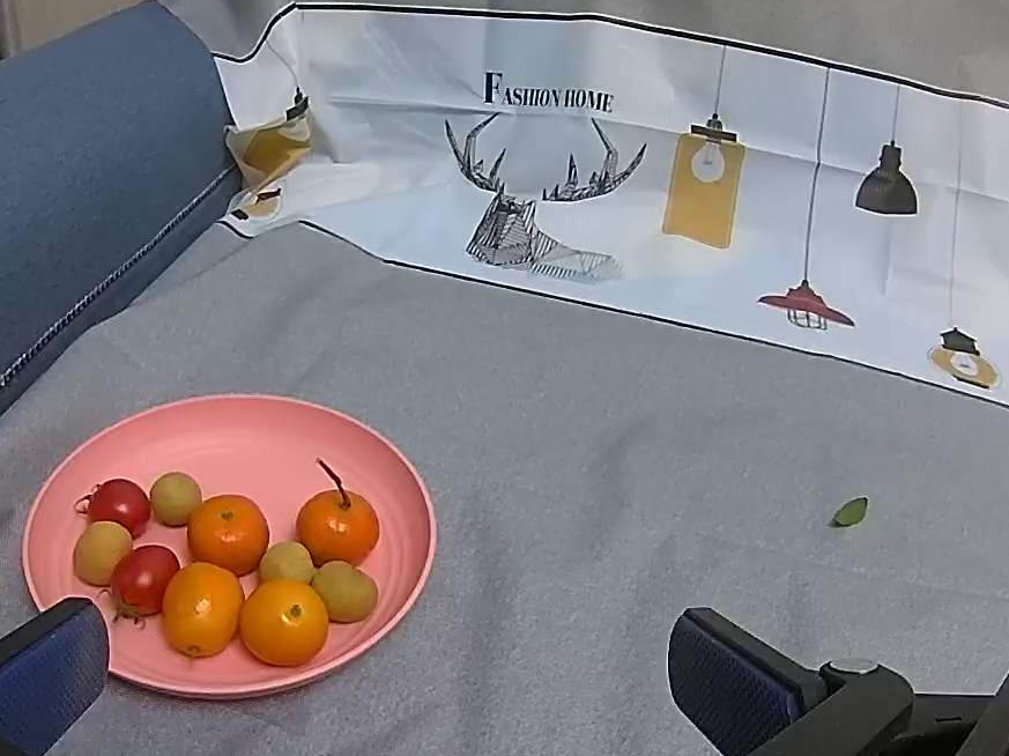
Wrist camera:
The orange near [284, 615] vs the pink plate near [239, 443]: which is smaller in real life?
the orange
On screen, is the pink plate near [239, 443] positioned down or up compared with the orange near [284, 615]?
up
Horizontally speaking, does the orange near [284, 615] need to move left or right to be in the middle of the image?
right
